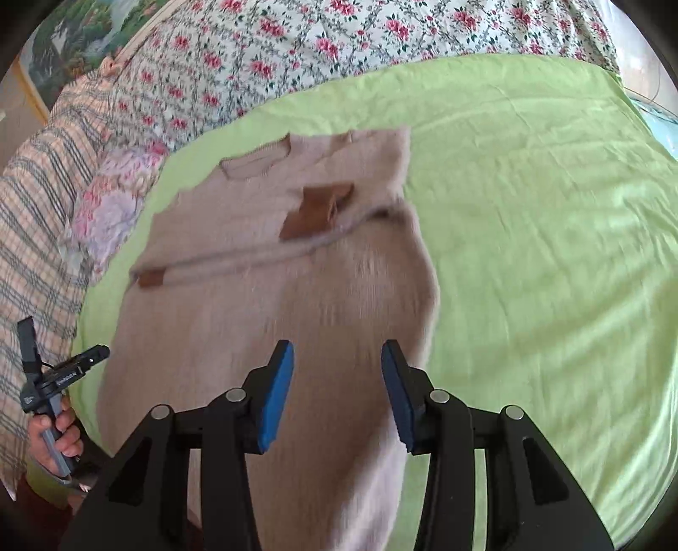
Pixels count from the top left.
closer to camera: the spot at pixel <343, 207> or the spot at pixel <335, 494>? spot at pixel <335, 494>
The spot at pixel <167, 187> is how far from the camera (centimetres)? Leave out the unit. 50.0
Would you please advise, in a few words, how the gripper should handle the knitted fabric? Pinch the edge gently, avoid snagging.
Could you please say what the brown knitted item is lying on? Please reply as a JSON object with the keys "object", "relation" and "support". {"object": "brown knitted item", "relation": "on", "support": "green sheet"}
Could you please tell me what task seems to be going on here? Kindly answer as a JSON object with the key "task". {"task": "folding a garment"}
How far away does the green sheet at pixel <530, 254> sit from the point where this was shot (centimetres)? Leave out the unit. 14.9
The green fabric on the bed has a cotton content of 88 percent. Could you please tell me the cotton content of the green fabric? The green fabric has a cotton content of 88 percent.
